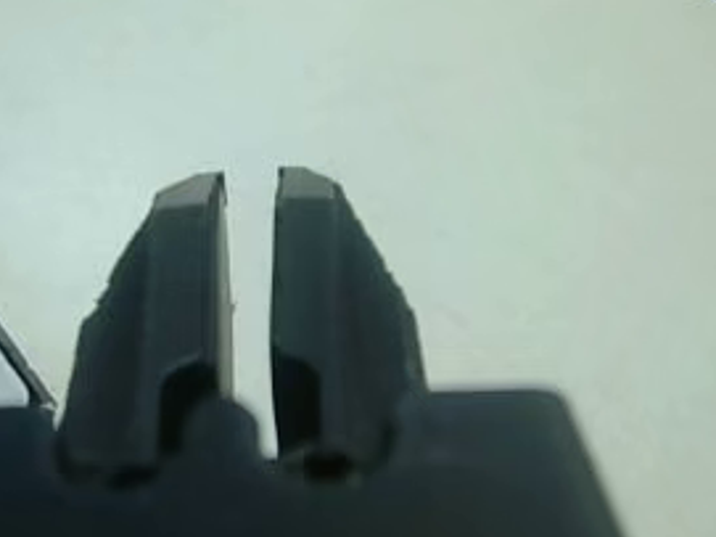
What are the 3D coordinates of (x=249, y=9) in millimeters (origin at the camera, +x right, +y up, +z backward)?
(-47, 113, -333)

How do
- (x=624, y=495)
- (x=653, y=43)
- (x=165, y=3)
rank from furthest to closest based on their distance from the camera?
(x=653, y=43), (x=165, y=3), (x=624, y=495)

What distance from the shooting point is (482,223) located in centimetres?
31.1

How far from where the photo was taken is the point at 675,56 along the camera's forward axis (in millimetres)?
471

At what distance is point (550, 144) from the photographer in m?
0.36

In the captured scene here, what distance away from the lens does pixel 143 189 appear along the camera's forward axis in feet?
0.81

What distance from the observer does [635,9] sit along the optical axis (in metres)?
0.49

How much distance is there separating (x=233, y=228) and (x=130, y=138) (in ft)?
0.16

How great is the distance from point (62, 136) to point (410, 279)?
5.04 inches

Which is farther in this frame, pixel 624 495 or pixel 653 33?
pixel 653 33

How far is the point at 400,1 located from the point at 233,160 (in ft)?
0.53

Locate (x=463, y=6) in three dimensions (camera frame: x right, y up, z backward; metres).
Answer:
(0.054, 0.136, -0.410)

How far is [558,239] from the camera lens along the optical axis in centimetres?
32.5

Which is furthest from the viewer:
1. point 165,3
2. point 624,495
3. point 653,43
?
point 653,43

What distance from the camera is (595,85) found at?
413mm

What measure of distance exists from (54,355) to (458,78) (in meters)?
0.24

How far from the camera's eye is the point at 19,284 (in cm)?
20.9

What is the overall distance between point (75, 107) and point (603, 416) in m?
0.21

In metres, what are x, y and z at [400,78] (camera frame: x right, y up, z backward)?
(0.019, 0.084, -0.348)

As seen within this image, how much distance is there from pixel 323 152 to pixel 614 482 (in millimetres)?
147

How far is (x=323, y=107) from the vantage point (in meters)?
0.31
